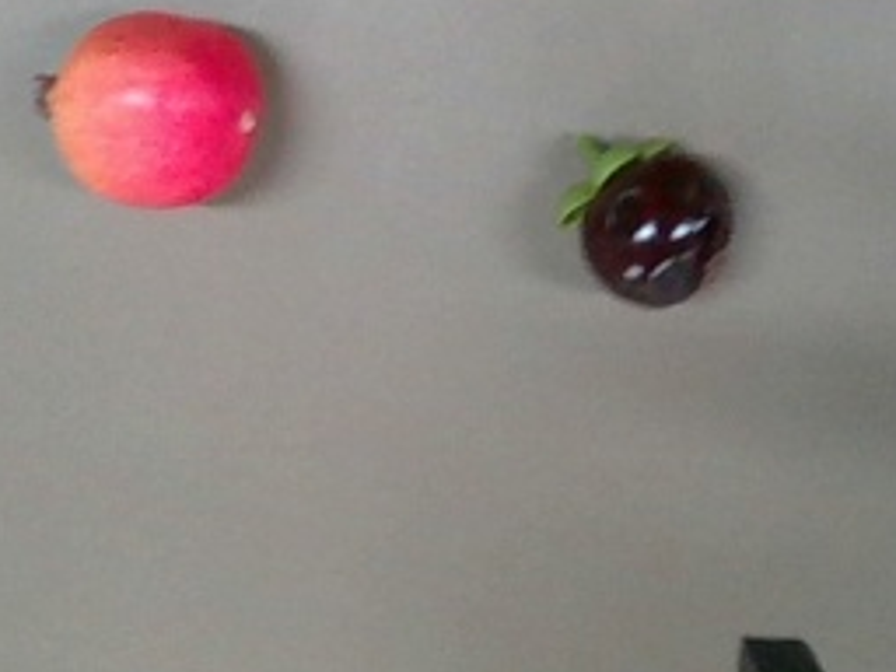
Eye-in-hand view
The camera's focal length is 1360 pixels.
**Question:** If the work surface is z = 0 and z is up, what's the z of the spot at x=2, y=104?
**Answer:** Measured up from the work surface, the spot at x=2, y=104 is at 0 mm.

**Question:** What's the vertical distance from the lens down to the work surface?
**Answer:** The camera is 553 mm above the work surface.

